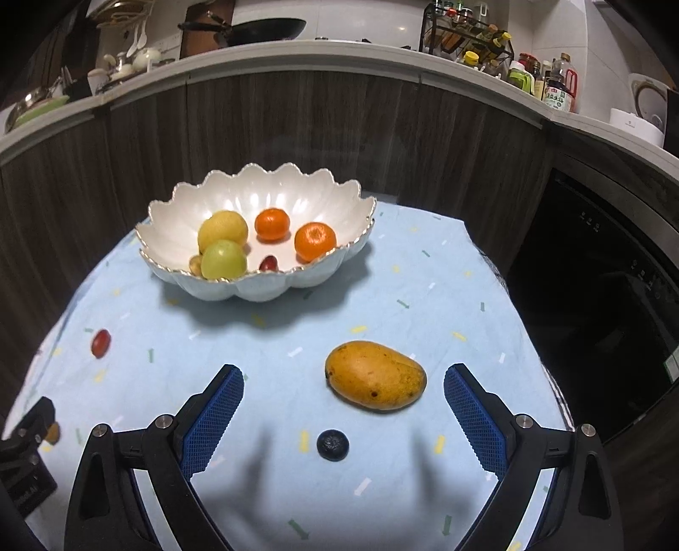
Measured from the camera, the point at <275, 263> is 26.7 centimeters away.
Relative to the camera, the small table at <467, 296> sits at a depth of 27.8 centimeters.
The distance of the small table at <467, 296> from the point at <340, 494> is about 24.1 centimeters.
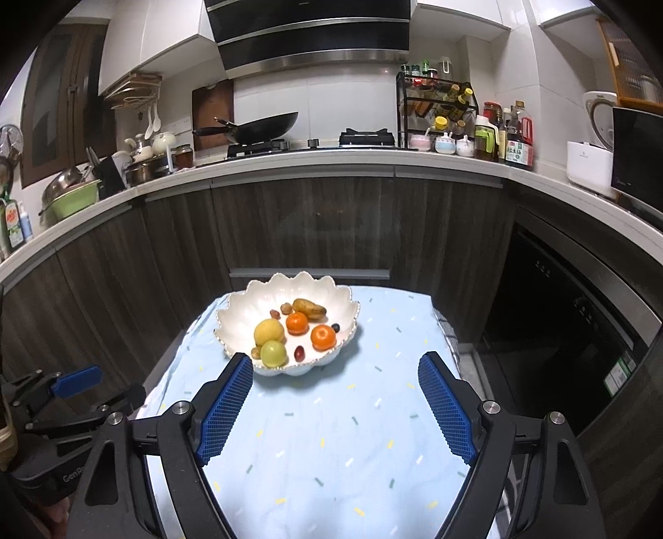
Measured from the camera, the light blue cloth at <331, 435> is 32.5 centimeters away.
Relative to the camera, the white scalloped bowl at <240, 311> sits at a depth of 52.9 centimeters.
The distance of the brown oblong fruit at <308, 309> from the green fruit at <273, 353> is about 13.1 centimeters.
